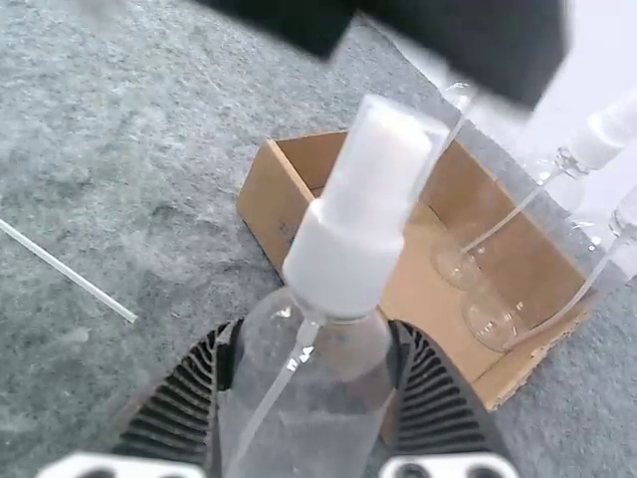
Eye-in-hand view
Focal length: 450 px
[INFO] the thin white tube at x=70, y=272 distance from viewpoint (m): 0.201
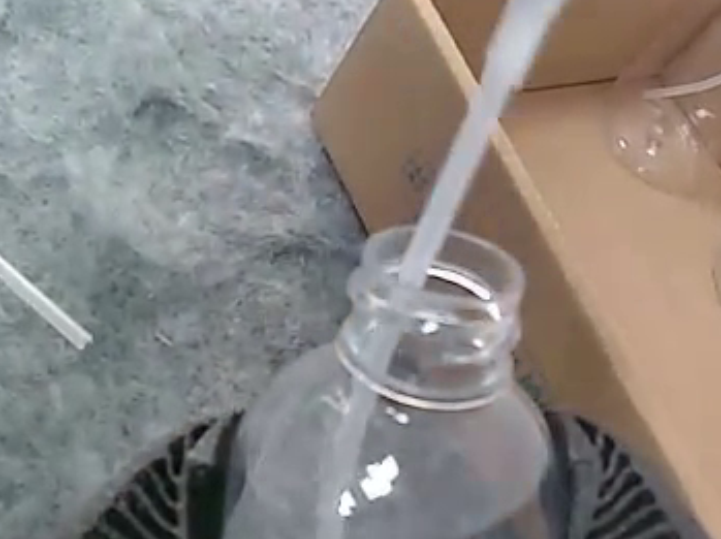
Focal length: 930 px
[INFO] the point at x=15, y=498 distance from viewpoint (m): 0.176
